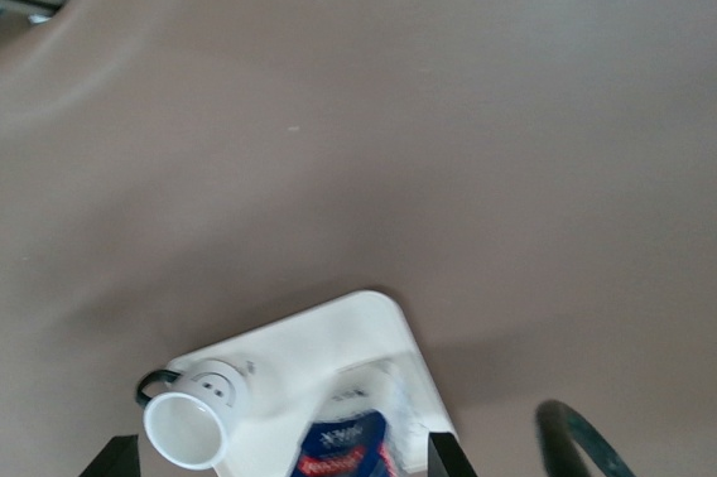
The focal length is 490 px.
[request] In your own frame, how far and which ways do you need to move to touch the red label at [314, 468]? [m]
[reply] The move is 0.012m to the right, 0.114m down and 0.184m forward.
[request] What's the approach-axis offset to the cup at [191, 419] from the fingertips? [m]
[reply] About 0.369m.
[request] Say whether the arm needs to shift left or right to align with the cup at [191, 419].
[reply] Hmm, left.
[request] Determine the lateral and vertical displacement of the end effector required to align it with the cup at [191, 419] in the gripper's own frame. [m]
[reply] Aligning the claw with the cup at [191, 419] in the gripper's frame takes 0.126m to the left and 0.160m down.
